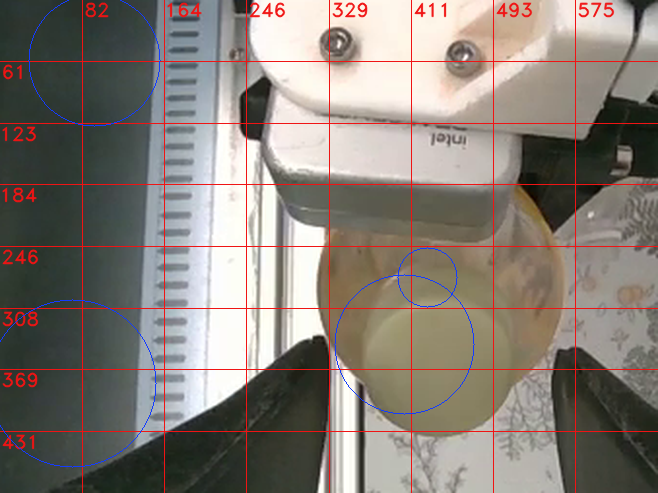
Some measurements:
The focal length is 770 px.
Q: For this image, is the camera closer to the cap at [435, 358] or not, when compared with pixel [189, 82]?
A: Yep.
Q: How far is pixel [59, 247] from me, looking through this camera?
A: Pixel [59, 247] sits 49.3 centimetres from the camera.
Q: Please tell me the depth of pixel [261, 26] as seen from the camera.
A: From the viewpoint of this photo, pixel [261, 26] is 12.5 centimetres away.
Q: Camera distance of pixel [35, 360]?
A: The estimated depth of pixel [35, 360] from the camera is 47.9 centimetres.
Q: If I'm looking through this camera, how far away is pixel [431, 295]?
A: The camera is separated from pixel [431, 295] by 14.4 centimetres.
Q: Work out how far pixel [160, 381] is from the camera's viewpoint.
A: From the lens, pixel [160, 381] is about 46.9 centimetres away.
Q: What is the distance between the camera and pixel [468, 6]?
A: In camera coordinates, pixel [468, 6] has a depth of 12.0 centimetres.
